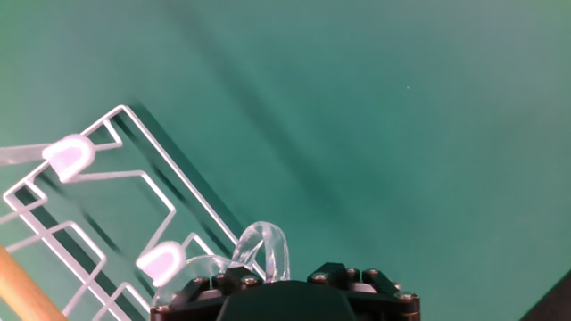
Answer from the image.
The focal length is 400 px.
what depth is point column 191, row 38 at
Tell me briefly.

About 37.1 centimeters from the camera.

Quick one: depth of point column 384, row 17? Tell me briefly.

Maybe 38.7 centimeters.

How far from the camera would you say point column 143, row 129 is? Tell me briefly.

Maybe 36.6 centimeters.

Depth of point column 49, row 105 from the viewer? Tell me briefly.

36.3 centimeters.

Give the 3D distance separating point column 49, row 105 and point column 497, row 45. Tell me briefly.

I'd say 42.8 centimeters.

camera to point column 77, row 259 distance pls
Tell me briefly.

It's roughly 37.8 centimeters from the lens.

